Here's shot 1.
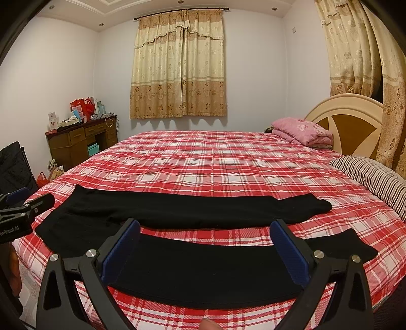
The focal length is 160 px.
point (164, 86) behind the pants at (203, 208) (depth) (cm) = 160
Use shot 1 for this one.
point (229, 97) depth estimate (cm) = 210
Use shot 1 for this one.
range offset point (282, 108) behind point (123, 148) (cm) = 116
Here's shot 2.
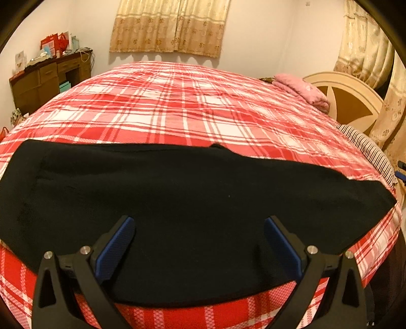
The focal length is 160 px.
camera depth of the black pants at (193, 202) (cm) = 13
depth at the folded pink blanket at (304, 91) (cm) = 97
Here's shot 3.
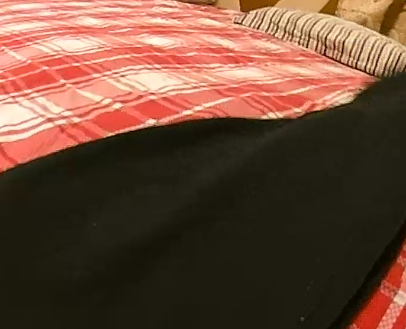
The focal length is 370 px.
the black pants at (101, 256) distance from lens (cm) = 14
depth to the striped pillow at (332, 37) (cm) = 92
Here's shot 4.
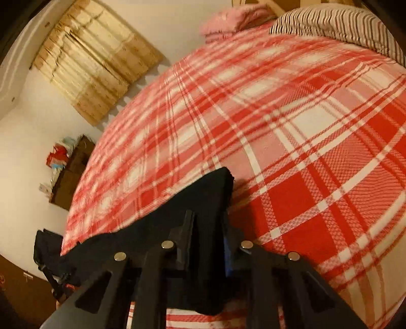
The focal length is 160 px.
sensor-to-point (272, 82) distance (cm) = 23
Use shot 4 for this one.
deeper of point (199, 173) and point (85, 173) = point (85, 173)
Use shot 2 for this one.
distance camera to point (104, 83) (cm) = 34
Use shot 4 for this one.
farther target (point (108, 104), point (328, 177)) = point (108, 104)
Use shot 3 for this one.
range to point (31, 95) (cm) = 29
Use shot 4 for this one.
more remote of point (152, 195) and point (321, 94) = point (152, 195)
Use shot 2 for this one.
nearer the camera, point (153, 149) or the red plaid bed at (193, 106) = point (153, 149)
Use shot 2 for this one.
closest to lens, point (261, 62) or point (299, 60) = point (299, 60)
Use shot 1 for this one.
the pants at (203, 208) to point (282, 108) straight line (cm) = 237
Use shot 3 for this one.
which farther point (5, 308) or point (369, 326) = point (369, 326)
